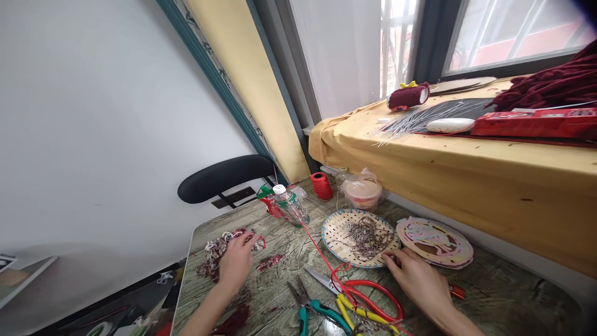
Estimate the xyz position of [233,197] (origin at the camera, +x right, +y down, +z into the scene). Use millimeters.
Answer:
(-437, 258, 980)

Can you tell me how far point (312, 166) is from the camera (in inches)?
28.84

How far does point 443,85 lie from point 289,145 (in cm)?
63.4

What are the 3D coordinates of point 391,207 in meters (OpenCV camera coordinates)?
(0.300, 0.169, 0.475)

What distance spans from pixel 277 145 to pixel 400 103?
0.438m

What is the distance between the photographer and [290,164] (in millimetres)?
664

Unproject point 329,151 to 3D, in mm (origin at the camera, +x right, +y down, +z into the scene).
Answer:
(111, -81, 532)

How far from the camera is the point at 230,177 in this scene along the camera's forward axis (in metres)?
0.782

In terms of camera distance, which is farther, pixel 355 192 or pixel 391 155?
pixel 355 192

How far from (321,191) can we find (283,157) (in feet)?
0.804

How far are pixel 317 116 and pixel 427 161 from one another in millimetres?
370

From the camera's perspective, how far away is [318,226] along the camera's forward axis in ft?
1.562

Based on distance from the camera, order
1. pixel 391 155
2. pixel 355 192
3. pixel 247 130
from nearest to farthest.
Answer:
pixel 391 155 → pixel 355 192 → pixel 247 130

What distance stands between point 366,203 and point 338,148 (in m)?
0.224

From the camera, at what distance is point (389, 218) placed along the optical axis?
1.443 ft

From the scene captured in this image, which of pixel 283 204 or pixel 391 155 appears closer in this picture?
pixel 391 155

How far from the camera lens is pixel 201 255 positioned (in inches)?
19.56

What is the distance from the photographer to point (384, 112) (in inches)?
19.29

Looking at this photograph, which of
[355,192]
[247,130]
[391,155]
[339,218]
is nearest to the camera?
[391,155]

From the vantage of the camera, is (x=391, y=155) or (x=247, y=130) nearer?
(x=391, y=155)

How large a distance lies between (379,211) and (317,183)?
0.232m

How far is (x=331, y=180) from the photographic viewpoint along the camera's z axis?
68.4cm

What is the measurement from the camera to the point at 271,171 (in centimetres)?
91.0
